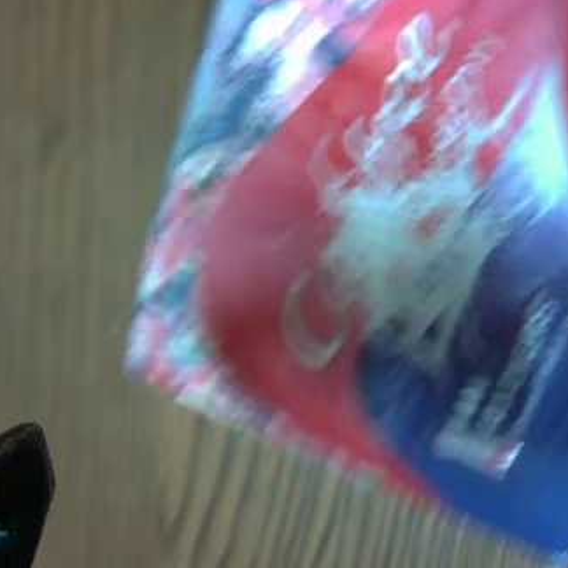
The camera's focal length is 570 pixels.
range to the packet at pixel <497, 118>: 11.8 cm.
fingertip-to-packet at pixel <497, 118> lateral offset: Right 3.6 cm.
